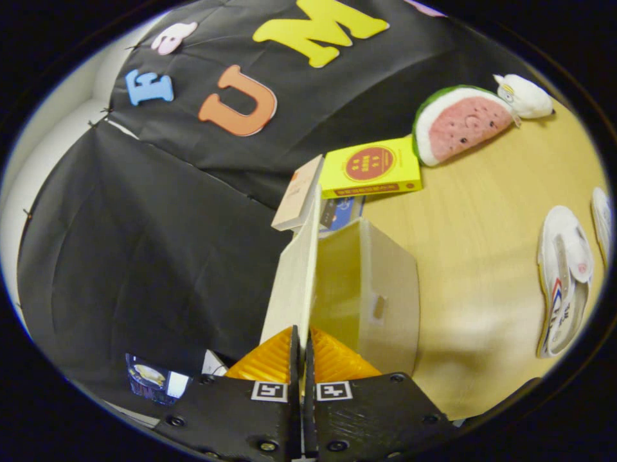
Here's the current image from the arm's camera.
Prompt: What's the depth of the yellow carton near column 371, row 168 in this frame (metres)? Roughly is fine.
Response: 0.47m, roughly.

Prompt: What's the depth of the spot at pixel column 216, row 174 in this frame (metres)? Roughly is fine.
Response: 0.94m, roughly.

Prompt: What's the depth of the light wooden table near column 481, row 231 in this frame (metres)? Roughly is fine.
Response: 0.26m, roughly.

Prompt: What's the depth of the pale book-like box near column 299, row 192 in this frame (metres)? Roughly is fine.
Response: 0.64m, roughly.

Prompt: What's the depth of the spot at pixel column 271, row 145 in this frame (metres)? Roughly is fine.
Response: 0.76m, roughly.

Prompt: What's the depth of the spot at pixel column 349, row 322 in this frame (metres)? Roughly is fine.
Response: 0.19m, roughly.

